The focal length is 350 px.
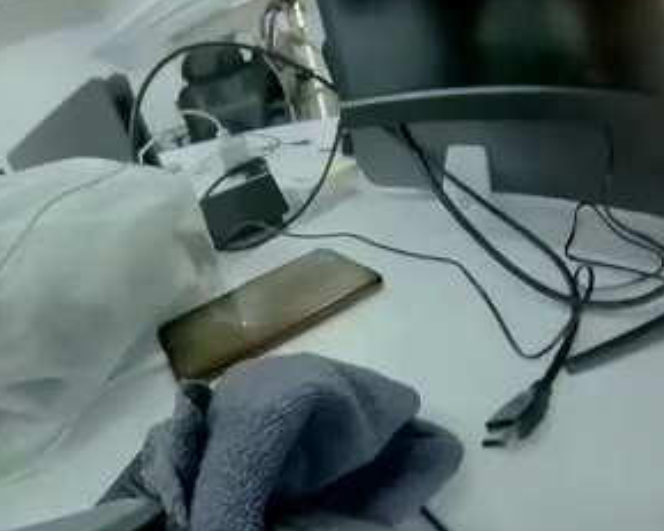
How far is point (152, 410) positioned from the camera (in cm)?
17.0

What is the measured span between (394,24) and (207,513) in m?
0.236

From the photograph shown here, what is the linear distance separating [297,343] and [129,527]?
0.509 feet

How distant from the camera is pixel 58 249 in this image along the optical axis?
161mm

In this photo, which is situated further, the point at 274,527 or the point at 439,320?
the point at 439,320

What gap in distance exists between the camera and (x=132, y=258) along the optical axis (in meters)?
0.197

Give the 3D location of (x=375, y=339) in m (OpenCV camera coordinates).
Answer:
(0.026, 0.042, 0.206)

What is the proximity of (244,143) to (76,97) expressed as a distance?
383 mm

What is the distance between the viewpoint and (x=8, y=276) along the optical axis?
0.455 ft

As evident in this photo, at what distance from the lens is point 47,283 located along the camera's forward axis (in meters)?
0.151

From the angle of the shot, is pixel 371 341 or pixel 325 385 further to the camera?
pixel 371 341

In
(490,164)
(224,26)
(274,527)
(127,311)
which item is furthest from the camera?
(224,26)

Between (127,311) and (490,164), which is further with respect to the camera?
(490,164)

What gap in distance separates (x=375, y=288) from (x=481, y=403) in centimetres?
10.7

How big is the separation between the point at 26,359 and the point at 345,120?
0.243 meters

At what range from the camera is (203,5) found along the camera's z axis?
3.298m

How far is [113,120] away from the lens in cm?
50.3

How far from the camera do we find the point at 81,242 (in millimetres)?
171

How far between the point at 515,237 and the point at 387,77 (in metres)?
0.155

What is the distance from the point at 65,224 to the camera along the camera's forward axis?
0.168 metres

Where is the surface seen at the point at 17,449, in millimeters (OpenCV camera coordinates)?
(-181, 108, 130)

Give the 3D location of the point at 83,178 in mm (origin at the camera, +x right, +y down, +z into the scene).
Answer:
(-162, -67, 195)

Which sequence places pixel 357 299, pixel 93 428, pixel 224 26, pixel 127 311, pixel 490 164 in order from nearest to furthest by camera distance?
pixel 93 428, pixel 127 311, pixel 357 299, pixel 490 164, pixel 224 26
